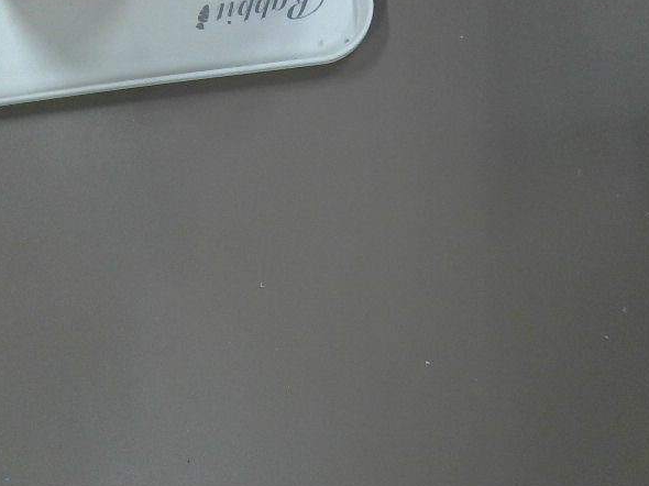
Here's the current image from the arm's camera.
Could you estimate how far pixel (17, 201) is from the camera?
1: 36 centimetres
2: 25 centimetres

1

Could you estimate how far pixel (618, 405) is from the camera?
1: 17 centimetres
2: 31 centimetres

2

Could you estimate how far pixel (589, 448) is from the camera?
1: 31 centimetres
2: 51 centimetres
3: 84 centimetres

1

Could you estimate how far pixel (89, 66) is from the camera?
1: 119 centimetres
2: 35 centimetres
3: 64 centimetres

2

Could you estimate how far pixel (306, 181) is from the camera?
1: 64 centimetres
2: 34 centimetres

2

